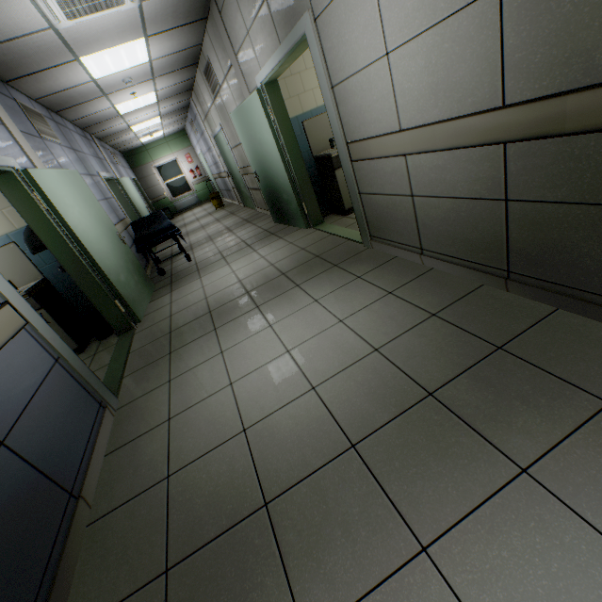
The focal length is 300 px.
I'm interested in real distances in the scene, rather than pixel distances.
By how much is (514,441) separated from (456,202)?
155 centimetres

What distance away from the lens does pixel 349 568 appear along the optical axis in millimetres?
1127

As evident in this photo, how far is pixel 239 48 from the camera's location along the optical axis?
13.6 feet

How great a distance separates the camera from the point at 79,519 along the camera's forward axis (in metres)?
1.67

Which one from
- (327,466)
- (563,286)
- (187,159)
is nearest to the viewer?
(327,466)

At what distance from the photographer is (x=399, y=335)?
2.09 metres

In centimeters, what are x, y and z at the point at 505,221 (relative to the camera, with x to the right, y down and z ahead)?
(126, -49, 186)

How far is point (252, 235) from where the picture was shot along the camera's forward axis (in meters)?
6.13

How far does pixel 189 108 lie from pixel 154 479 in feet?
38.0

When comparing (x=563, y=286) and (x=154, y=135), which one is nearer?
(x=563, y=286)

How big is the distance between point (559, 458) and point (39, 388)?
2770mm

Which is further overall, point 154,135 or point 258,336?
point 154,135

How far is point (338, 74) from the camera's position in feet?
8.48

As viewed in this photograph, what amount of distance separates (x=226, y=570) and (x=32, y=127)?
19.0 feet

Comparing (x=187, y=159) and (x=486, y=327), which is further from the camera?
(x=187, y=159)

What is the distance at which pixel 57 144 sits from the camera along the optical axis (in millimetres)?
4988

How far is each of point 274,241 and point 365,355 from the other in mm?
3510

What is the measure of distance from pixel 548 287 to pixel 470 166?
2.89 ft

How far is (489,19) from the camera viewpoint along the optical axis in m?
1.43

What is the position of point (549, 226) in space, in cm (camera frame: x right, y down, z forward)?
(135, -41, 164)

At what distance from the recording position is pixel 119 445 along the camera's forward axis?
2.17 metres

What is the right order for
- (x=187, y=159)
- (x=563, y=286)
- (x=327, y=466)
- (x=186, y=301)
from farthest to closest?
(x=187, y=159)
(x=186, y=301)
(x=563, y=286)
(x=327, y=466)

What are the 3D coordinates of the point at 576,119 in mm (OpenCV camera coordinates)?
(1176, -777, 1287)
